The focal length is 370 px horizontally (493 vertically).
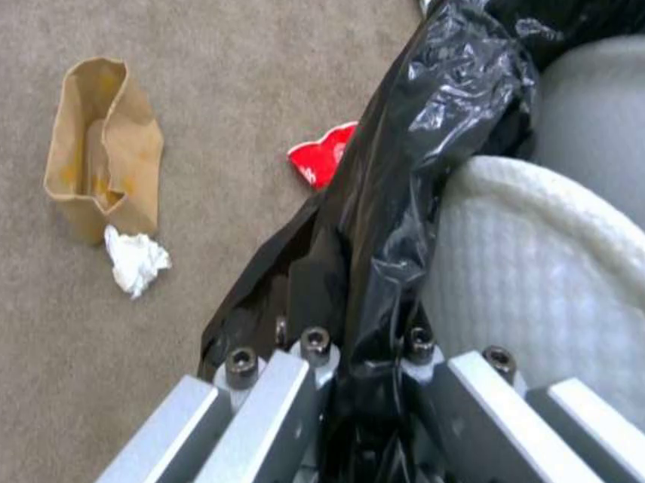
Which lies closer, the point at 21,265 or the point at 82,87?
the point at 21,265

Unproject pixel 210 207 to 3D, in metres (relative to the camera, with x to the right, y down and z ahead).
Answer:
(-0.154, -0.035, 0.504)

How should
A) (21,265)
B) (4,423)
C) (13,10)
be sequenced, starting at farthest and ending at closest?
(13,10), (21,265), (4,423)

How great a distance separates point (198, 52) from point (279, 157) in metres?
0.187

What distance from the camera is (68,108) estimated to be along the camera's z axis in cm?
41.5

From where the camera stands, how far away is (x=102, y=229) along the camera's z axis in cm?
40.9

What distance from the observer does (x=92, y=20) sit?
1.777 ft

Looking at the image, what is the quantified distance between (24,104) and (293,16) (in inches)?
17.66

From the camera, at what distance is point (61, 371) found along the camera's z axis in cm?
37.6

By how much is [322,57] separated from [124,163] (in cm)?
39.0

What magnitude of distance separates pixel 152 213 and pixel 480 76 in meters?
0.428

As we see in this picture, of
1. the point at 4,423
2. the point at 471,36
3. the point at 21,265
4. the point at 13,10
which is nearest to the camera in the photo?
the point at 471,36

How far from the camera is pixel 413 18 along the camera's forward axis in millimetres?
847

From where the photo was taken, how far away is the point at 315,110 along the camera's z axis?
25.13 inches

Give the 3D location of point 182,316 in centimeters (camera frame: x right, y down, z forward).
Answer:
(-16.9, 6.8, 44.0)

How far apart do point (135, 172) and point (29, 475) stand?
0.264 m

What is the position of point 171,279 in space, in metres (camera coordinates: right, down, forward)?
(-0.186, 0.036, 0.450)

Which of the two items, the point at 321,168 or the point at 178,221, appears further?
the point at 321,168

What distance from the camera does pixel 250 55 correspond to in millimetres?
630

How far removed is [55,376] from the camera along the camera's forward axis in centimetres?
37.2

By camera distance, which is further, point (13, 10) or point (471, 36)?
point (13, 10)

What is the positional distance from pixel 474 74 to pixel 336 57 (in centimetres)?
62.6

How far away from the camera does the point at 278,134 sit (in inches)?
23.26
